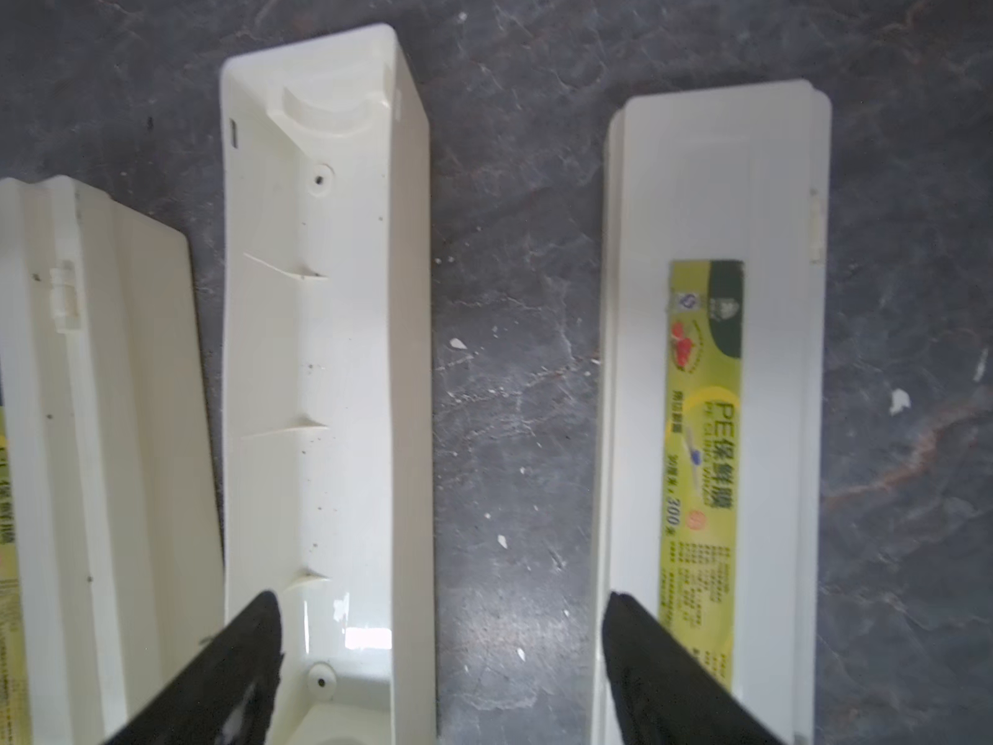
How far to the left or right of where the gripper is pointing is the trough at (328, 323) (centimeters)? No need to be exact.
Left 8 cm
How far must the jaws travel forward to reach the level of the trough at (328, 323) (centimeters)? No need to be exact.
About 18 cm
